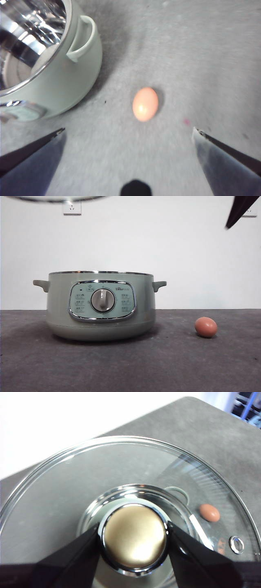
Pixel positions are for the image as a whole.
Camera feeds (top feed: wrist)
1. Which is farther from the spot the photo was taken from, the spot at pixel (102, 48) or the egg at pixel (144, 104)?
the spot at pixel (102, 48)
2. Distance from the egg at pixel (144, 104) to the spot at pixel (10, 46)? A rough figure will do.
301 mm
3. Depth estimate for the spot at pixel (71, 117), please. A rough figure will do.
368 mm
4. Can you see whether the spot at pixel (134, 146) or the spot at pixel (10, 46) is farther from the camera?
the spot at pixel (10, 46)
